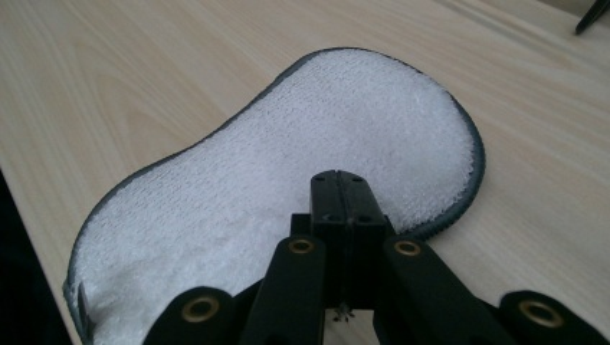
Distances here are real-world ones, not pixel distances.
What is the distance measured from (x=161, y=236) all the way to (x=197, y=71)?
110mm

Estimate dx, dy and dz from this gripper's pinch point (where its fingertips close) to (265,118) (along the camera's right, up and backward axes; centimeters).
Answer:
(-2.7, 3.1, -3.0)

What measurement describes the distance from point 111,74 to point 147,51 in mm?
25

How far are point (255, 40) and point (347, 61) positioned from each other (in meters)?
0.063

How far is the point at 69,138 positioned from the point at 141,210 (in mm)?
96

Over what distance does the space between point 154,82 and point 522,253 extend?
197 millimetres

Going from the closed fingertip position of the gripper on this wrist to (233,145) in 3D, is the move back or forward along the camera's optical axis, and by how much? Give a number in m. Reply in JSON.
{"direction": "forward", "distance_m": 0.030}

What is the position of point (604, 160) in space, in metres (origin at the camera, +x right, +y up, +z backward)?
(0.121, 0.005, -0.125)

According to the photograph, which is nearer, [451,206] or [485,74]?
[451,206]

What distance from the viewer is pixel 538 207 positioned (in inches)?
4.74

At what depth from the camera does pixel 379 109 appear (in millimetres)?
142

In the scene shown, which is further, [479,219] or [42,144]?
[42,144]

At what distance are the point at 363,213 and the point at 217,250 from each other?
4.9 centimetres

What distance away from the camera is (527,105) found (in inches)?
5.53

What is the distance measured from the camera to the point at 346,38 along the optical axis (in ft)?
0.572

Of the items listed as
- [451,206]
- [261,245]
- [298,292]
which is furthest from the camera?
[451,206]

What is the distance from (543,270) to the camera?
0.362ft

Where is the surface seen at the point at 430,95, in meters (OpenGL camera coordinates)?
(0.057, 0.035, -0.141)

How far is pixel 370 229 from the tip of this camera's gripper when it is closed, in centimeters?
4.1

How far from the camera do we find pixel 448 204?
0.122 meters

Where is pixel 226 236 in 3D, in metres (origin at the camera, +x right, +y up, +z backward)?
(-0.026, -0.021, -0.103)

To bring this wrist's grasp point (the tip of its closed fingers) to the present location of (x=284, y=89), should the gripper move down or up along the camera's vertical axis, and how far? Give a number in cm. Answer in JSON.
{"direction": "up", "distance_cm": 4.7}

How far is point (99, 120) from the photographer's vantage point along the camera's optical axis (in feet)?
0.565

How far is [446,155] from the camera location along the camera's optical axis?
0.129 m

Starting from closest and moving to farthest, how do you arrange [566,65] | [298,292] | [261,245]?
1. [298,292]
2. [261,245]
3. [566,65]

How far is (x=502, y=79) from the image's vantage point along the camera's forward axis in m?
0.148
